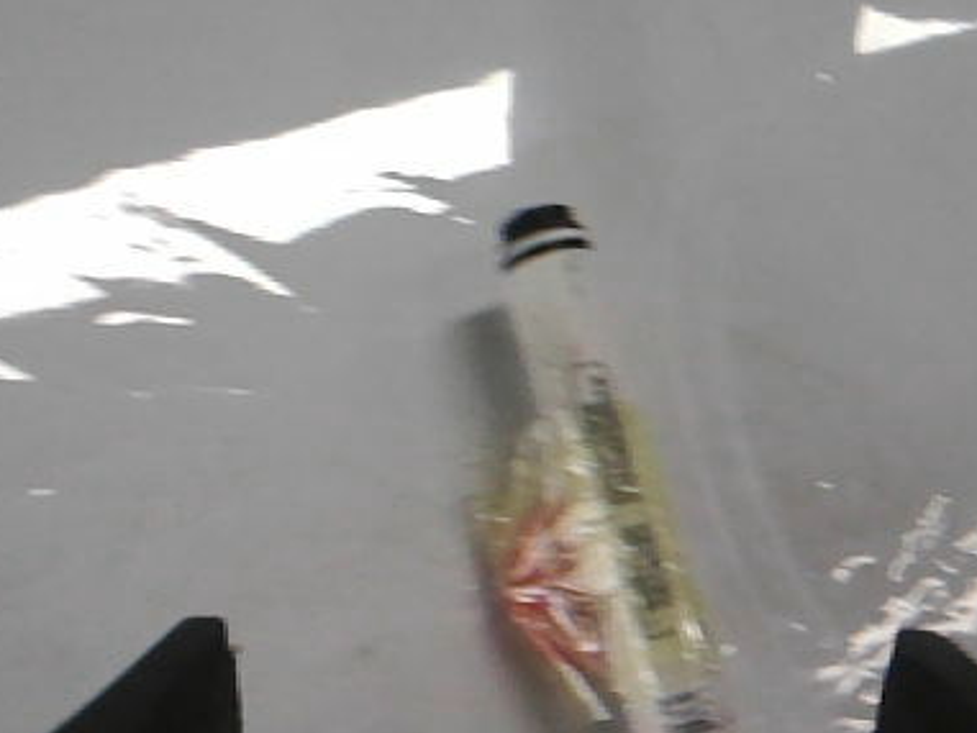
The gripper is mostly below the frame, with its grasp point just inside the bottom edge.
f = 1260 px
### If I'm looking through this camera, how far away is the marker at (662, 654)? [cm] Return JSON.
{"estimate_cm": 18.6}

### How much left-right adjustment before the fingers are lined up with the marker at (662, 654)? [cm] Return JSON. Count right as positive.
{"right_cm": 1.7}

